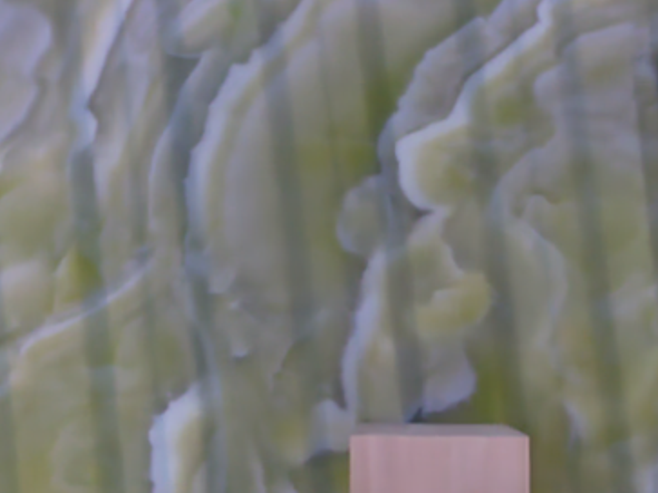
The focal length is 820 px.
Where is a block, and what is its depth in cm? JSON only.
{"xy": [437, 481], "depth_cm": 26.6}
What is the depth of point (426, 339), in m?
0.33
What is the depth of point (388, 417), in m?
0.33
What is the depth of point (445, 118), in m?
0.34
